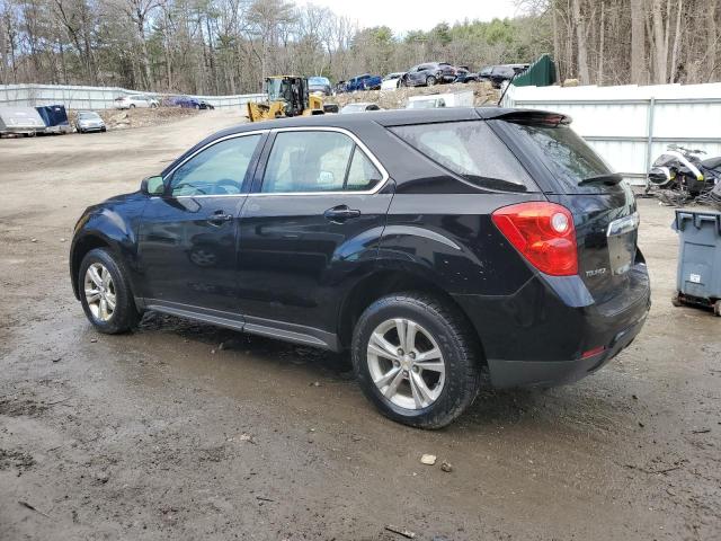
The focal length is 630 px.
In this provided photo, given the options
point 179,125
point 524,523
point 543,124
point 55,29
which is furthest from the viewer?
point 55,29

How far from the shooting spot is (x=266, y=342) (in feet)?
17.2

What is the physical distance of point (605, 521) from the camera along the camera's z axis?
2830mm

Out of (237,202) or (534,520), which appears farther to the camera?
(237,202)

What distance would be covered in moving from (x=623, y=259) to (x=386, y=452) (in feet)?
5.72

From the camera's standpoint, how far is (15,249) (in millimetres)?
9844

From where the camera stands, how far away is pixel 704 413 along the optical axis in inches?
152

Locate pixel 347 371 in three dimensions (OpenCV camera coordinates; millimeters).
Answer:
(-95, 737, 4633)

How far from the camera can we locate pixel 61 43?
7912 centimetres

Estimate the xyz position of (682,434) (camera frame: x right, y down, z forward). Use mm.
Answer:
(1825, 930, 3598)

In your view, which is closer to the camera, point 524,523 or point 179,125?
point 524,523

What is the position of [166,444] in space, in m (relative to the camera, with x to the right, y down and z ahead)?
(-1.09, 0.98, 3.57)

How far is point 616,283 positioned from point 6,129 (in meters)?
41.1

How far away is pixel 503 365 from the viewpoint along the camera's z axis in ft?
10.9

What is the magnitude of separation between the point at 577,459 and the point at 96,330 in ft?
13.7

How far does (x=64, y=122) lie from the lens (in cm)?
4009

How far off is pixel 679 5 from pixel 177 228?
70.2 feet

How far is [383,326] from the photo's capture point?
3682 mm

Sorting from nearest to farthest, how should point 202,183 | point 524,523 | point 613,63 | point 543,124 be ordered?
point 524,523 < point 543,124 < point 202,183 < point 613,63

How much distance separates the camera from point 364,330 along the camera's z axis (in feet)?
12.3

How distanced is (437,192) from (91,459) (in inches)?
93.6

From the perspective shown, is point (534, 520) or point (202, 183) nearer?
point (534, 520)

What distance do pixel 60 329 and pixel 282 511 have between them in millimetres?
3698
